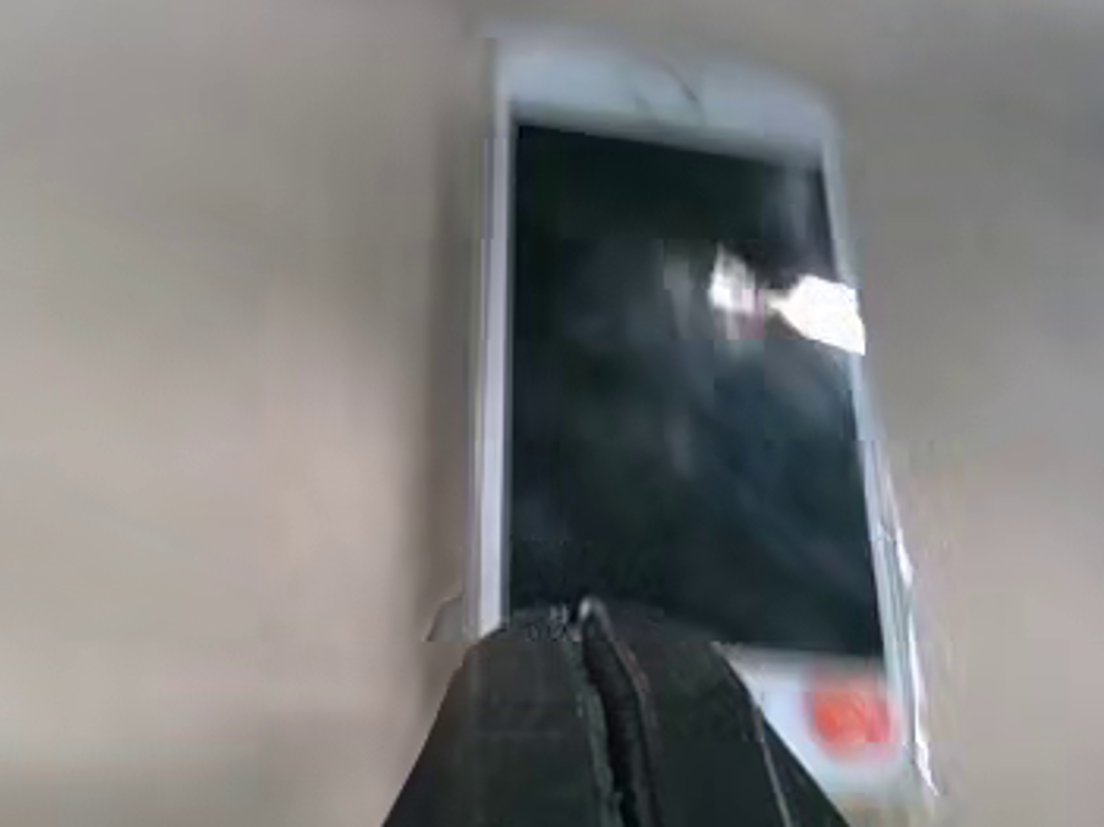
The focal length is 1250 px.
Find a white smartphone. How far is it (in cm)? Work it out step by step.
Location: (684, 466)
Opposite edges: (474, 407), (874, 423)
Span in pixels = √((874 - 474)² + (423 - 407)²) = 400 px
Physical span ≈ 5.7 cm
Depth = focal length · physical span / span in pixels = 1250 · 5.7 / 400 = 17.8 cm
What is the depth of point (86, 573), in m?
0.147
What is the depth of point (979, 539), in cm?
17.6
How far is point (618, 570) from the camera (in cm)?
15.7
